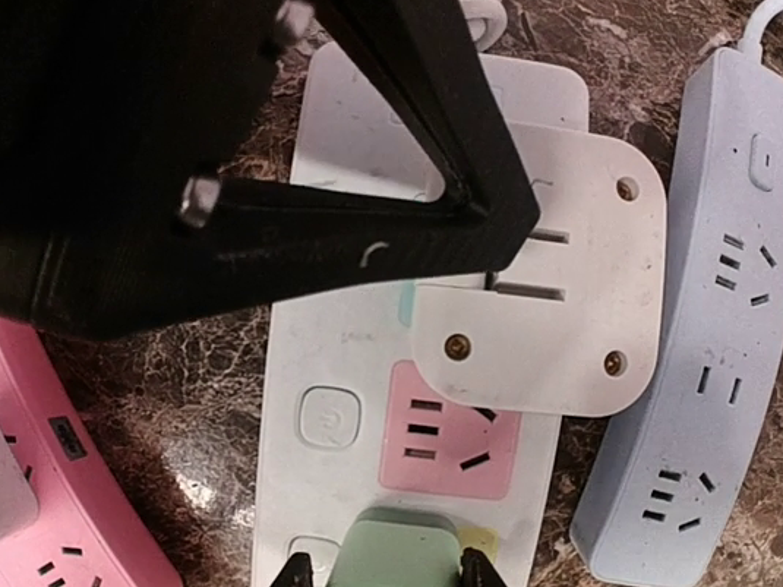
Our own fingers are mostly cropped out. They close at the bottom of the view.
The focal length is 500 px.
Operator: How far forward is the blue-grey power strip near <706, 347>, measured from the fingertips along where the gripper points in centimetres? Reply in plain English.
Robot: The gripper's remaining advance to be level with the blue-grey power strip near <706, 347> is 4.4 cm.
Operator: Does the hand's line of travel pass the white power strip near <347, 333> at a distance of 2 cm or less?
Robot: nope
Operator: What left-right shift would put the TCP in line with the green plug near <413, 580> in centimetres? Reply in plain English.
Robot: In the left-right direction, the green plug near <413, 580> is displaced from the claw by 0.5 cm to the right.
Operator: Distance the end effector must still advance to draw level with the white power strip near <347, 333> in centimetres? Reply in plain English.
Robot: The along-axis distance from the fingertips to the white power strip near <347, 333> works out to 4.8 cm.
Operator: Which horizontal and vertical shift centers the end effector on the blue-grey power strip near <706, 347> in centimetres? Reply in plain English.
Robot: Aiming the tool tip at the blue-grey power strip near <706, 347> without moving forward requires 9.0 cm to the right and 2.8 cm up.
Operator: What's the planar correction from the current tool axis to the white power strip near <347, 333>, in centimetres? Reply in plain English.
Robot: The sideways and vertical offset from the gripper's axis to the white power strip near <347, 333> is 1.0 cm to the left and 3.1 cm up.
